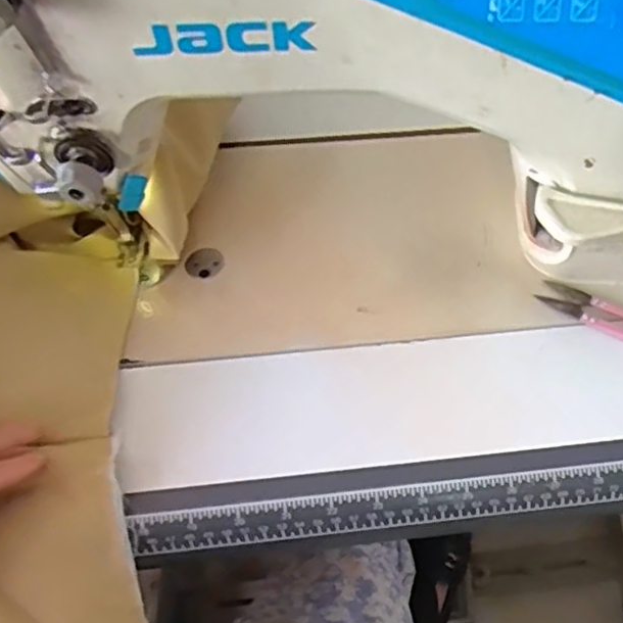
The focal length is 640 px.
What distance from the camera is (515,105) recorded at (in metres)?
0.287

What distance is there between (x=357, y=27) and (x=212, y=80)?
7.0 cm

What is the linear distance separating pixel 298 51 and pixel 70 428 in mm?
240

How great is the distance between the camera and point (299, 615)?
48.4 cm

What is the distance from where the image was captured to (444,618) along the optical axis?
2.886 feet

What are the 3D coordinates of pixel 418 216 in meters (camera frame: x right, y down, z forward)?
(0.080, -0.063, 0.458)

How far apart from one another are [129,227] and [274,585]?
290 millimetres

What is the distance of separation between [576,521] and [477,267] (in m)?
0.711

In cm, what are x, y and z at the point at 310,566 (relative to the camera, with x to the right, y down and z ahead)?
(0.4, 21.0, 51.3)

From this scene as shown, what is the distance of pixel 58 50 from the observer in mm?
310

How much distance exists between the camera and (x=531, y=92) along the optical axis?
277 mm

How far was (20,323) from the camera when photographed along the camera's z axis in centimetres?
42.5

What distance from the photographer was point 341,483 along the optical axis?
361 mm

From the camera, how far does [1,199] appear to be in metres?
0.429

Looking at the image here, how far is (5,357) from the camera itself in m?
0.411

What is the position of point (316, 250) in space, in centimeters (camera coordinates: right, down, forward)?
(1.1, -3.7, 45.7)

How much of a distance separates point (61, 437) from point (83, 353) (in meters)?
0.052

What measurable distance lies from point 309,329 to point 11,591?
0.212 m
